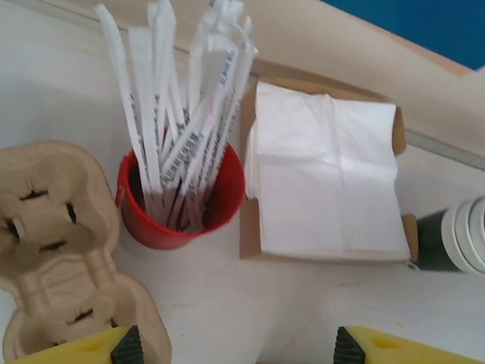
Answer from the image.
<question>tcp to the cardboard cup carrier at (50, 266) along the approach axis, how far</question>
<answer>144 mm</answer>
<question>does the tool need to go right to center on the napkin box at (326, 176)</question>
<answer>yes</answer>
<question>Is the cardboard cup carrier at (50, 266) left or right of the robot hand?</question>
<answer>left</answer>
<question>How much farther forward along the gripper's axis is the napkin box at (326, 176) than the fingertips?</question>
<answer>328 mm</answer>
